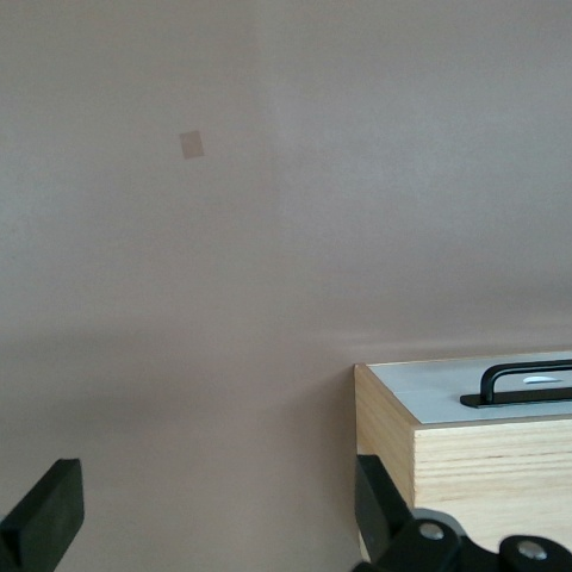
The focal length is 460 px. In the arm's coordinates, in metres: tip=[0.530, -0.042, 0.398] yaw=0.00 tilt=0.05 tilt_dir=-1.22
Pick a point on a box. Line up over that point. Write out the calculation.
Box: at (539, 470)
Spot straight below the gripper: (236, 298)
Error right in the image ~ 0.250 m
Error up in the image ~ -0.119 m
Image right, in the arm's axes = (cos(yaw), sin(yaw)) = (cos(0.00), sin(0.00)) = (1.000, 0.000)
Image up, in the arm's axes = (-sin(yaw), cos(yaw)) = (0.000, 1.000)
Move = error right * image right + error up * image up = 0.250 * (1.000, 0.000) + (-0.119) * (0.000, 1.000) = (0.250, -0.119) m
Goal = tip + move = (0.530, -0.042) + (0.250, -0.119) = (0.780, -0.161) m
Distance to move = sqrt(0.250**2 + (-0.119)**2) = 0.277 m
Lined up before the move (within 0.02 m)? 0.277 >= 0.02, so no
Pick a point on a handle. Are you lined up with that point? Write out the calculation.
Handle: at (489, 398)
Spot straight below the gripper: (236, 298)
Error right in the image ~ 0.231 m
Error up in the image ~ -0.074 m
Image right, in the arm's axes = (cos(yaw), sin(yaw)) = (cos(0.00), sin(0.00)) = (1.000, 0.000)
Image up, in the arm's axes = (-sin(yaw), cos(yaw)) = (0.000, 1.000)
Move = error right * image right + error up * image up = 0.231 * (1.000, 0.000) + (-0.074) * (0.000, 1.000) = (0.231, -0.074) m
Goal = tip + move = (0.530, -0.042) + (0.231, -0.074) = (0.761, -0.116) m
Distance to move = sqrt(0.231**2 + (-0.074)**2) = 0.243 m
Lined up (within 0.02 m)? 0.243 >= 0.02, so no
